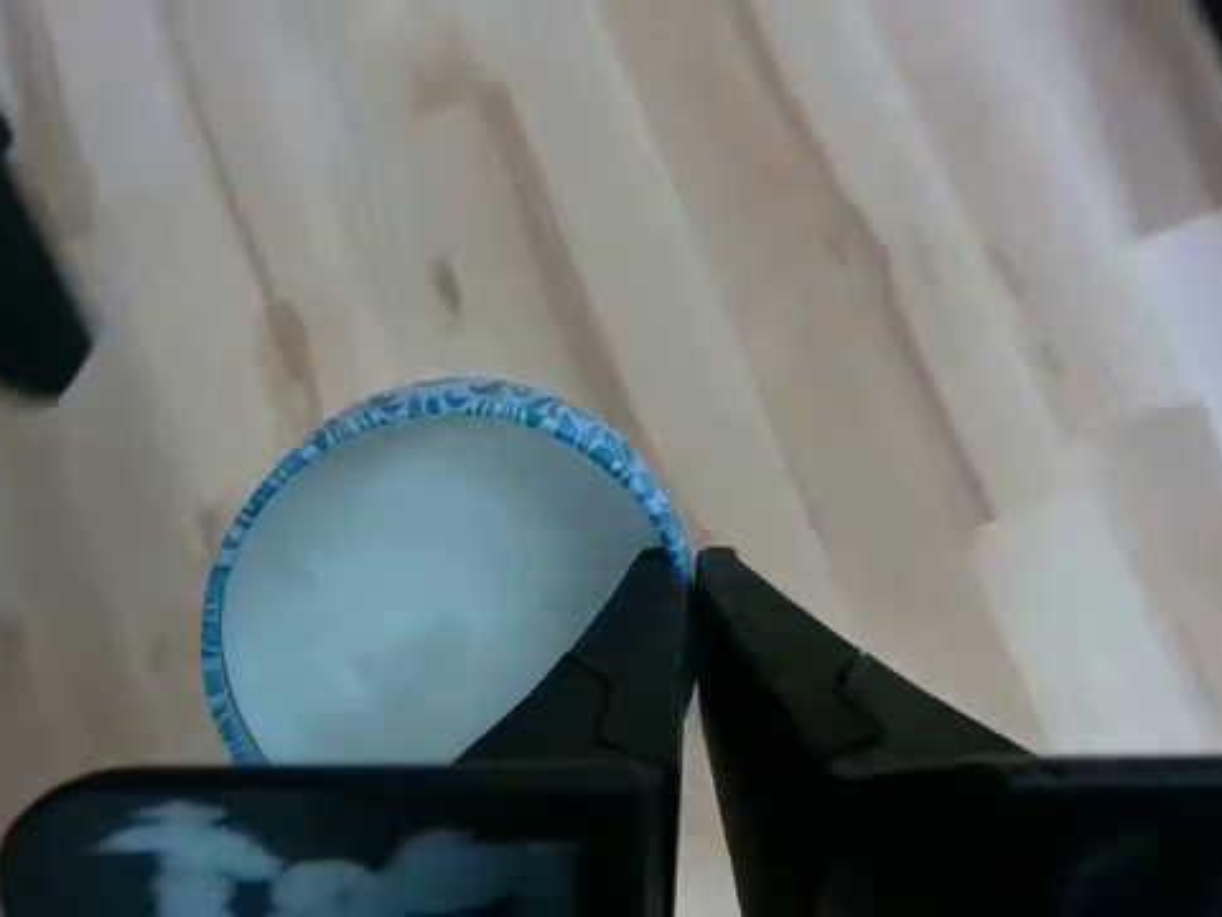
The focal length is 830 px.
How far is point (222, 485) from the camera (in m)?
0.324
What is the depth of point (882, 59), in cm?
29.6
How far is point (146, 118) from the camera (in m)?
0.343
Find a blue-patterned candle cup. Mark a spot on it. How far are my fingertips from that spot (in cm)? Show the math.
Where the fingertips would meet: pixel (704, 597), depth ≈ 10.9 cm
Blue-patterned candle cup: pixel (434, 543), depth ≈ 10.6 cm
Ahead = object depth - fingertip depth = 10.6 - 10.9 = -0.3 cm
Right of the fingertips ≈ -3.5 cm
Down from the fingertips ≈ -0.7 cm
Distance = sqrt(ahead^2 + right^2 + down^2) = sqrt((-0.3)^2 + (-3.5)^2 + (-0.7)^2) = 3.6 cm
